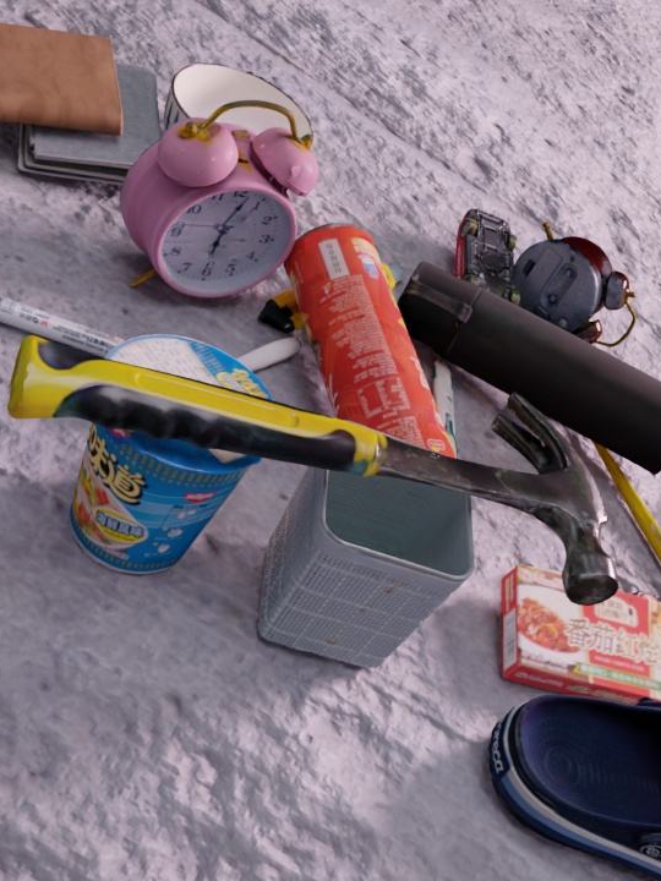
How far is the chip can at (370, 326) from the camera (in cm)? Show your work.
Opposite edges: (328, 225), (414, 445)
True size across the line of sight ≈ 16.3 cm
Size in pixels = sqrt((414 - 328)^2 + (445 - 225)^2) = 236 px
Focal length ≈ 1120 px
Distance = focal length * true size / size in pixels = 1120 * 16.3 / 236 = 77.4 cm
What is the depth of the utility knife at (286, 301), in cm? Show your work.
Opposite edges: (261, 322), (391, 266)
True size across the line of sight ≈ 11.1 cm
Size in pixels = sqrt((391 - 261)^2 + (322 - 266)^2) = 142 px
Distance = focal length * true size / size in pixels = 1120 * 11.1 / 142 = 87.5 cm
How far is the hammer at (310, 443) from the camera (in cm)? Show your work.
Opposite edges: (18, 347), (601, 543)
True size across the line of sight ≈ 32.1 cm
Size in pixels = sqrt((601 - 18)^2 + (543 - 347)^2) = 615 px
Distance = focal length * true size / size in pixels = 1120 * 32.1 / 615 = 58.5 cm
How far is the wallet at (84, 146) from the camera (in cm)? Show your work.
Opposite edges: (17, 168), (155, 77)
True size across the line of sight ≈ 12.5 cm
Size in pixels = sqrt((155 - 17)^2 + (168 - 77)^2) = 165 px
Distance = focal length * true size / size in pixels = 1120 * 12.5 / 165 = 84.8 cm
